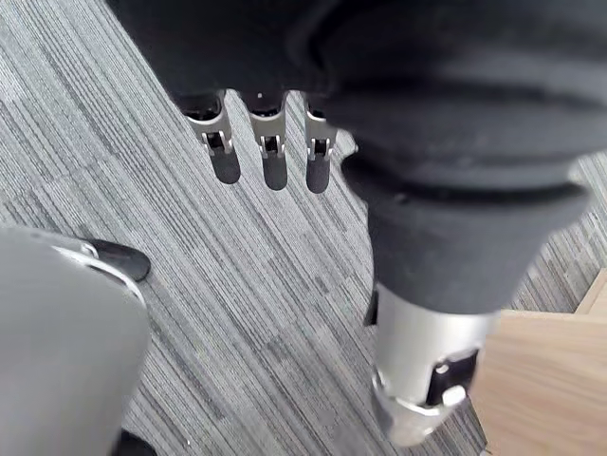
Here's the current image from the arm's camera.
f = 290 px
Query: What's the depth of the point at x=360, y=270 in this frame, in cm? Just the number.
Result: 70.2
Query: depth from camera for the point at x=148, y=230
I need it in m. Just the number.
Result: 0.536
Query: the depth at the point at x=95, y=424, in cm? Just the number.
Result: 17.0
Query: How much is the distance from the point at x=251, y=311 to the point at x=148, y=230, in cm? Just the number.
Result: 24.9
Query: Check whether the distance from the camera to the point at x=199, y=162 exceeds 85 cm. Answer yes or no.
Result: No.
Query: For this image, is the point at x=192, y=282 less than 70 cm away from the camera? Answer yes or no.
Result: Yes.
